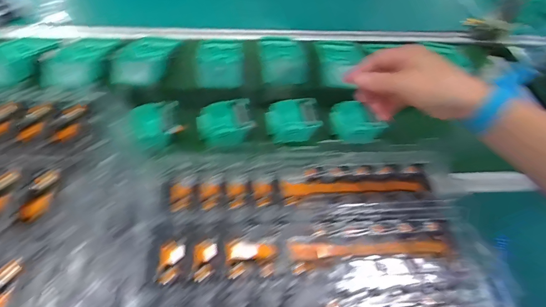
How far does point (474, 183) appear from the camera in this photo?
0.602 metres

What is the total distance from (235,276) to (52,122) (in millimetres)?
236

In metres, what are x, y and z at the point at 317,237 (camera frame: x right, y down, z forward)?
(0.050, 0.094, 0.414)

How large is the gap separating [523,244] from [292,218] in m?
0.301

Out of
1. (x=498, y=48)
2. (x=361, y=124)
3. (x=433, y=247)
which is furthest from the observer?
(x=498, y=48)

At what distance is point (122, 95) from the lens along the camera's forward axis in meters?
0.669

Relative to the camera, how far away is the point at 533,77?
90.7 centimetres

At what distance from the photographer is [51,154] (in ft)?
1.118

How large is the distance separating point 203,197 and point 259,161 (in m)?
0.089

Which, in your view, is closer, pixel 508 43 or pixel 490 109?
pixel 490 109

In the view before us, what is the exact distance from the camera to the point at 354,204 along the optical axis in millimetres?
429

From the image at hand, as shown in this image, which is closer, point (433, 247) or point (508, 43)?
point (433, 247)

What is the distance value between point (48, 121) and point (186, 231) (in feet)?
0.586

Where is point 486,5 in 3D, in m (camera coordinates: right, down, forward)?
(0.852, -0.592, 1.466)

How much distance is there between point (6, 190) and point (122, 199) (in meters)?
0.095

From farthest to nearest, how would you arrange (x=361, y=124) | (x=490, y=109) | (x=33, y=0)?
(x=33, y=0)
(x=361, y=124)
(x=490, y=109)

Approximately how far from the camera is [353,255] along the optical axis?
1.323ft

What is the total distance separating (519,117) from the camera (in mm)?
349

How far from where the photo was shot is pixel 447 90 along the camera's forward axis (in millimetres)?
372

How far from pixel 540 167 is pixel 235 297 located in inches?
13.30

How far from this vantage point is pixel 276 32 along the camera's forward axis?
0.940 metres

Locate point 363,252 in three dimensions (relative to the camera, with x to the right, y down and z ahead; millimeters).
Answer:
(100, 110, 407)

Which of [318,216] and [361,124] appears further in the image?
[361,124]
